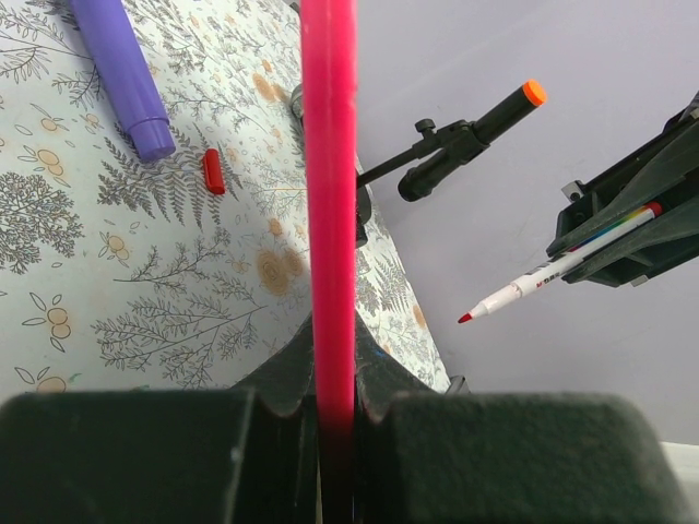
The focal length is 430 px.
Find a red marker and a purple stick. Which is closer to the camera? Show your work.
Red marker: at (212, 163), depth ≈ 36.3 cm
Purple stick: at (103, 21), depth ≈ 28.4 cm
Depths: 28.4 < 36.3
Closer to the camera: purple stick
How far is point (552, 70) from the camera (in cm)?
65.3
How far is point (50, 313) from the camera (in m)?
0.212
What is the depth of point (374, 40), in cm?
76.9
